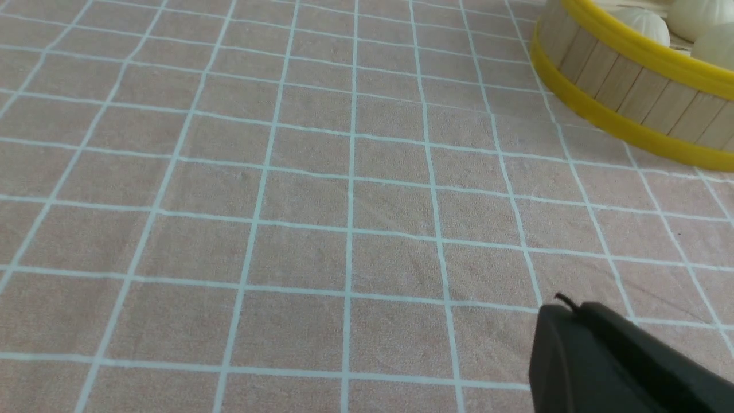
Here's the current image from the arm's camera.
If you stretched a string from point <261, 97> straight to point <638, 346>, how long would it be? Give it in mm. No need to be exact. ~281 millimeters
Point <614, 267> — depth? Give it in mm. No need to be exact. ~281 millimeters
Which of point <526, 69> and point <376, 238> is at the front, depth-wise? Point <376, 238>
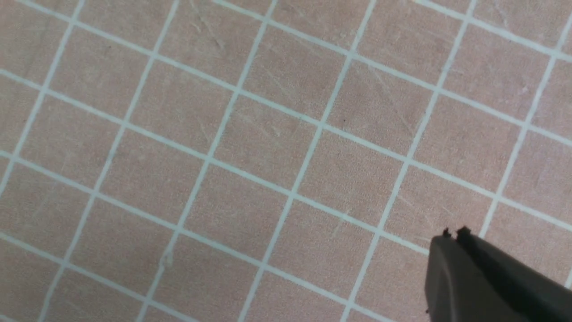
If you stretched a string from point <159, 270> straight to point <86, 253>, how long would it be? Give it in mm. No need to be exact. ~41 millimeters
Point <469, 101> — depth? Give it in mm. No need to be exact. ~214 millimeters
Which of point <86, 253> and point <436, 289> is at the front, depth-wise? Point <436, 289>
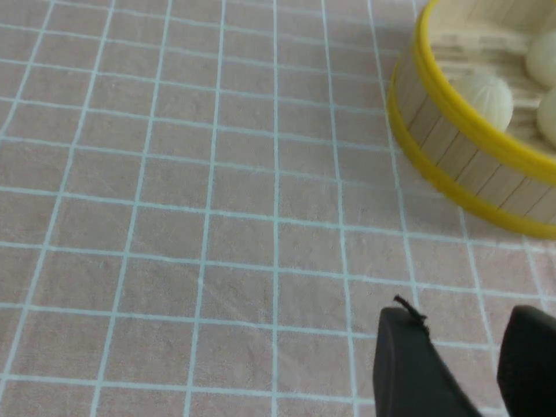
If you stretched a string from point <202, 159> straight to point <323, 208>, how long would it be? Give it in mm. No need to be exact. ~95 millimeters
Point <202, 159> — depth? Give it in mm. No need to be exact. ~381 millimeters
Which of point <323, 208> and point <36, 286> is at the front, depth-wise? Point <36, 286>
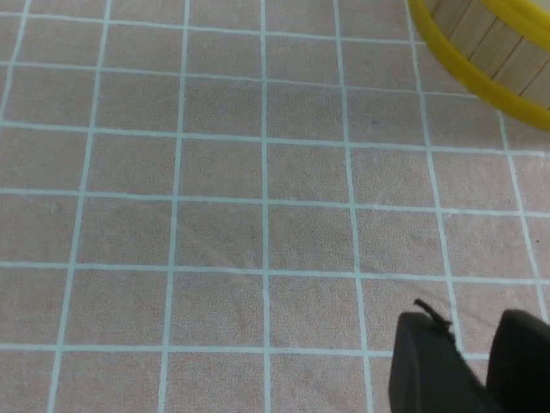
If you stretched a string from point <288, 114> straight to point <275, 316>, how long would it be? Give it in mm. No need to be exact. ~120 millimeters
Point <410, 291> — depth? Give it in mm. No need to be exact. ~297 millimeters
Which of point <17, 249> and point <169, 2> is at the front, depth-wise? Point <17, 249>
